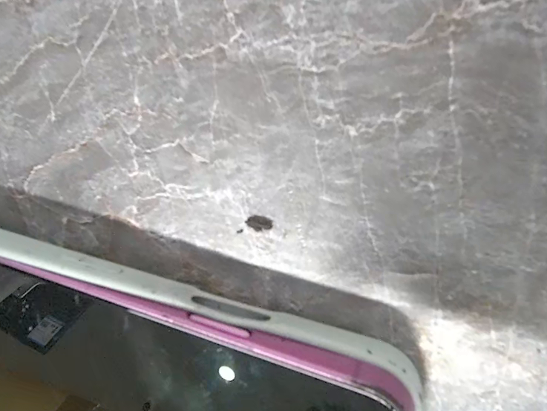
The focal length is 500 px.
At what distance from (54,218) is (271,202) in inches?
2.73

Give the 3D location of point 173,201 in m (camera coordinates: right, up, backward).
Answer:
(-0.026, 0.001, -0.137)

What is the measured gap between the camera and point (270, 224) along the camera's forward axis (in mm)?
129

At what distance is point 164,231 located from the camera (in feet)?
0.462

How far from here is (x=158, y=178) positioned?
0.449ft

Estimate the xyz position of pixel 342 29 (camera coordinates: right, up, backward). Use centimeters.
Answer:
(1.6, 3.6, -11.1)

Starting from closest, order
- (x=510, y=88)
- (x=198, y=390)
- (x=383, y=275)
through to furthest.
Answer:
(x=510, y=88) → (x=383, y=275) → (x=198, y=390)

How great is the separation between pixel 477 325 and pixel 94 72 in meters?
0.114

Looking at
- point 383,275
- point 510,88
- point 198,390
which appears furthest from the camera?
point 198,390

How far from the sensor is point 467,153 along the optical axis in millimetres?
109

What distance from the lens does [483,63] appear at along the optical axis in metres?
0.103

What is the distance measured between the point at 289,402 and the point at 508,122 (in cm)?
8.6

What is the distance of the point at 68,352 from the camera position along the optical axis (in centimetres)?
15.6

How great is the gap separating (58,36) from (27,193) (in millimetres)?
46

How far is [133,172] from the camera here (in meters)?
0.139

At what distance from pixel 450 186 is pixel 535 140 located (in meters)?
0.019

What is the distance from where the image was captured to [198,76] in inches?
4.92

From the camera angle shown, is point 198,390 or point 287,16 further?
point 198,390

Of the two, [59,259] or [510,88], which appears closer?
[510,88]

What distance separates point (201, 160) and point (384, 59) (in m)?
0.051

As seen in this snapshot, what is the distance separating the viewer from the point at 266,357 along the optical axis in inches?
4.83

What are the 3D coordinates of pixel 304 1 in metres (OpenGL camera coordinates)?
(0.007, 0.042, -0.112)

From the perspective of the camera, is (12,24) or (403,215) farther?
(12,24)
